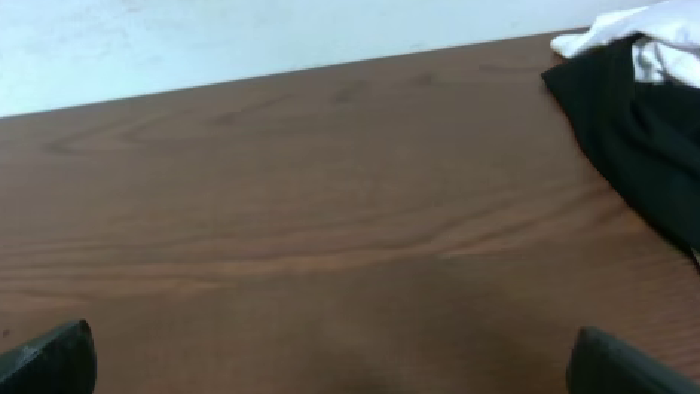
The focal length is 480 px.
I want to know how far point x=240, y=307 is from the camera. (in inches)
Somewhere near 12.3in.
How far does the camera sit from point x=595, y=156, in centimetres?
The camera is 38.0cm from point x=595, y=156.
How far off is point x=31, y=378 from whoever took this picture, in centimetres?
7.4cm from the camera.
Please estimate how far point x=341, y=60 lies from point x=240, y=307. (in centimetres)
Roughly 37.1cm in a straight line.
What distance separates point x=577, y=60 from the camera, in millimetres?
Approximately 456mm.
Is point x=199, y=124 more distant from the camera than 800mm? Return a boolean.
false
